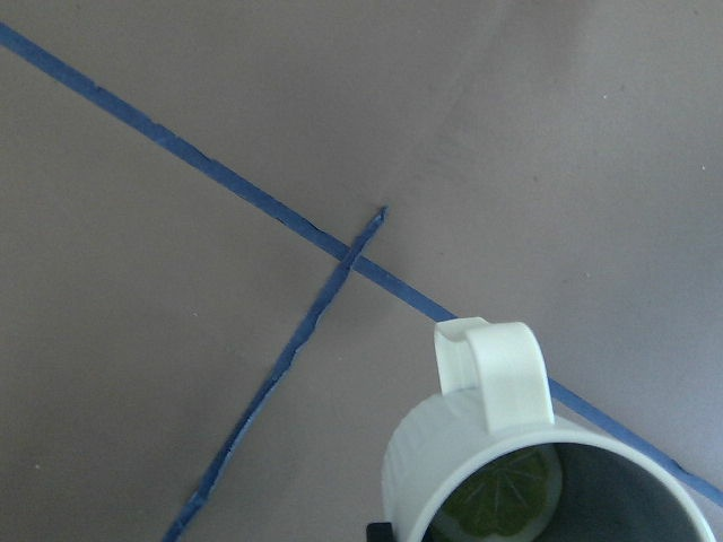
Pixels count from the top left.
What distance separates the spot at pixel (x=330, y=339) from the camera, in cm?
It's 31.5 cm away.
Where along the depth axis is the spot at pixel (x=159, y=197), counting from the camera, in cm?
It's about 28.8 cm away.
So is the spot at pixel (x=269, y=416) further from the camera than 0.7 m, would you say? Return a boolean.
False
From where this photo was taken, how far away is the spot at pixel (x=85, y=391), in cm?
Looks like 28.2 cm.
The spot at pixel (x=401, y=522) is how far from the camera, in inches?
Its depth is about 5.9 in.
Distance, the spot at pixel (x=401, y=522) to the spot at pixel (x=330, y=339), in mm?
Close to 172 mm.
